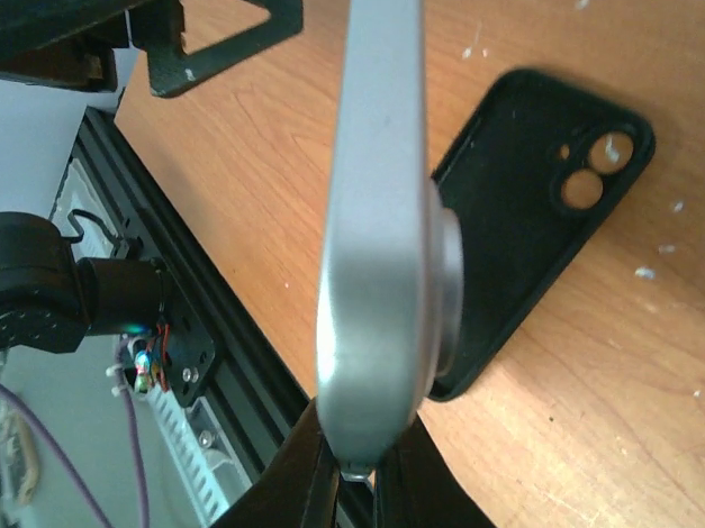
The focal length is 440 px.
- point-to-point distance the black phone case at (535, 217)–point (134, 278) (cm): 29.8
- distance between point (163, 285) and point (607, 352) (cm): 31.9
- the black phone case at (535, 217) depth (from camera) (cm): 19.4
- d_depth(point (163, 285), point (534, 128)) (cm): 16.6
